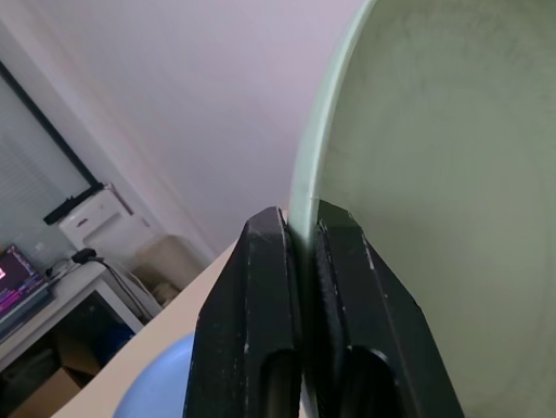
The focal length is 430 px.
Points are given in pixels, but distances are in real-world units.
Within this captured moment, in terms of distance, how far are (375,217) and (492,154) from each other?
6.6 centimetres

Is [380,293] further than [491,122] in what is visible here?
No

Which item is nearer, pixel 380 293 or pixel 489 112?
pixel 380 293

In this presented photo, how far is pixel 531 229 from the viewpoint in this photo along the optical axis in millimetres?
171

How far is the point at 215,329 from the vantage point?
0.063 meters

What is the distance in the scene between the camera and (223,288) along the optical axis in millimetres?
69

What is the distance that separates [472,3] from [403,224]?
0.077 meters

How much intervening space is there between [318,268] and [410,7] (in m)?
0.088

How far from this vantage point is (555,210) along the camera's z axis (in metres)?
0.180

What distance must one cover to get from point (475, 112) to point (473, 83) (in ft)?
0.033

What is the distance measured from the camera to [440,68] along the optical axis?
138 millimetres

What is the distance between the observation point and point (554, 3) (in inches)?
6.03

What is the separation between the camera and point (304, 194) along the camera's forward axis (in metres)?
0.080

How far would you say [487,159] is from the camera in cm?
15.4

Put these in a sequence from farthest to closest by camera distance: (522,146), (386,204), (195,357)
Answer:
(522,146)
(386,204)
(195,357)

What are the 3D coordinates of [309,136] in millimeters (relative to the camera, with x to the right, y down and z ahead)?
(6, -14, 82)

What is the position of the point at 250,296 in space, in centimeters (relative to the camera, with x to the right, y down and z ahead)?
(-0.4, 1.3, 6.5)

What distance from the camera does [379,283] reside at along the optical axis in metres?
0.069

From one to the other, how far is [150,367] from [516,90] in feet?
1.794

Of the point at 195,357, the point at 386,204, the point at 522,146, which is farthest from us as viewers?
the point at 522,146

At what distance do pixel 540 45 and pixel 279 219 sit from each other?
142mm

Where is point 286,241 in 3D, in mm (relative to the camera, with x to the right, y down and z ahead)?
(1, 6, 75)

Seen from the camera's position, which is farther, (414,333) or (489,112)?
(489,112)
